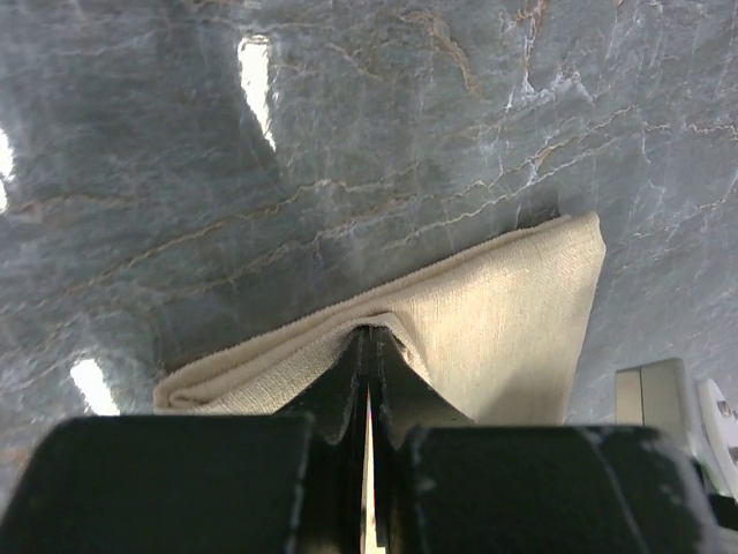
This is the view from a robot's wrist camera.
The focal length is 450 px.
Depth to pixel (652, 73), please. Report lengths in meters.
I'd estimate 0.151 m.

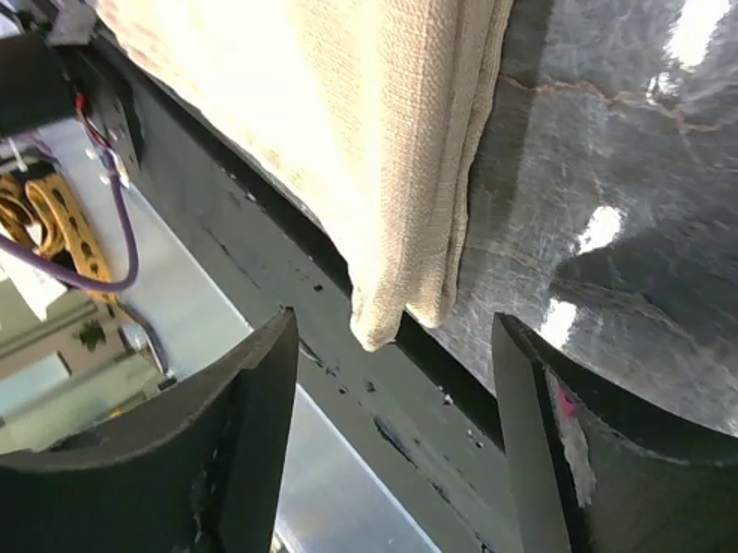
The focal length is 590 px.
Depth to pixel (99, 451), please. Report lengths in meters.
I'd estimate 0.071 m.

